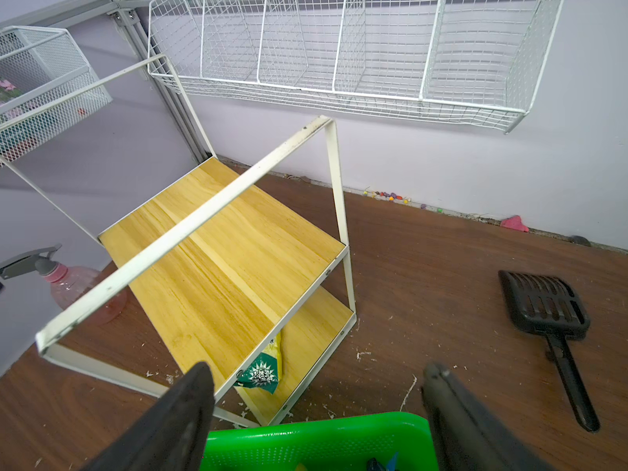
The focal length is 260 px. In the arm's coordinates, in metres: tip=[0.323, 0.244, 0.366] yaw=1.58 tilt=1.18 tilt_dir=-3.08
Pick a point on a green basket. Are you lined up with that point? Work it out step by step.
Green basket: at (333, 445)
Spot straight below the gripper: (346, 446)
Error right in the picture ≈ -0.015 m
Error up in the picture ≈ 0.001 m
Picture right, in the arm's axes = (cos(yaw), sin(yaw)) = (cos(1.58), sin(1.58)) = (-0.009, 1.000)
Picture up, in the arm's axes = (-sin(yaw), cos(yaw)) = (-1.000, -0.009)
Move = error right * picture right + error up * picture up = -0.015 * (-0.009, 1.000) + 0.001 * (-1.000, -0.009) = (-0.001, -0.015) m
Target = tip + move = (0.323, 0.244) + (-0.001, -0.015) = (0.322, 0.229) m
Distance to move = sqrt((-0.001)^2 + (-0.015)^2) = 0.015 m
Lined up (within 0.02 m)? 0.015 < 0.02, so yes
